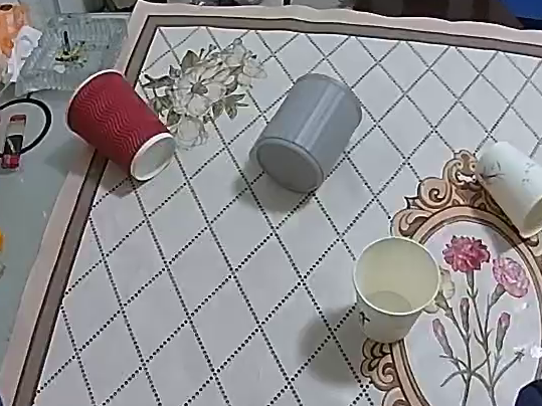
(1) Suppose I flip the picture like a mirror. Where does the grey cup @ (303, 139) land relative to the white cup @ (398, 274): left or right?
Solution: right
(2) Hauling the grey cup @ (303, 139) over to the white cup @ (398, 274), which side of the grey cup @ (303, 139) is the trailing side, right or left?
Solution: left
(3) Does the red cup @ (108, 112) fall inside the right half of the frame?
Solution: no
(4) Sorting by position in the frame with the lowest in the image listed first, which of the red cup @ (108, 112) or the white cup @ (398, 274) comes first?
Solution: the white cup
